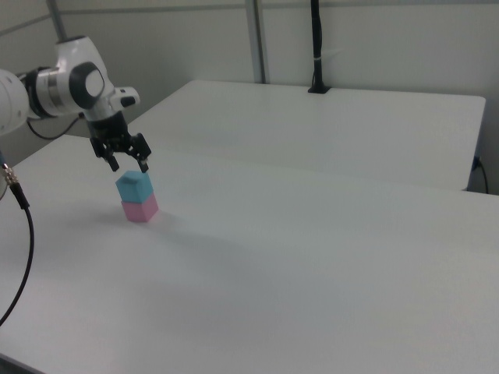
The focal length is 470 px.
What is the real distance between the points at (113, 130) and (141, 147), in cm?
7.5
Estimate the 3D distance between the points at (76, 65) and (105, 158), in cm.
29.2
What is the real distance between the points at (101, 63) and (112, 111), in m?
0.106
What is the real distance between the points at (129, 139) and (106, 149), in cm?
7.9
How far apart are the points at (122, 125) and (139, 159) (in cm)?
9.2
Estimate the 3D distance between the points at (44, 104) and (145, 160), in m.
0.283
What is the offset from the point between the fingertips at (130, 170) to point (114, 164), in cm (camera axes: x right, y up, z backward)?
-4.3, 1.4, -0.7
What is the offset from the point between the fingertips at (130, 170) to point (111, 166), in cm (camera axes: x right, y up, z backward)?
-4.8, 1.0, 0.0
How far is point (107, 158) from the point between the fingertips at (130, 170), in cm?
6.2
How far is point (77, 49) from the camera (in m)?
0.972
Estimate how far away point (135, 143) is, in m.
1.113
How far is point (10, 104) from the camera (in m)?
0.723
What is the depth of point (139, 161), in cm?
115.2
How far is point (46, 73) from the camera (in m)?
0.942
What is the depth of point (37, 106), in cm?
95.1
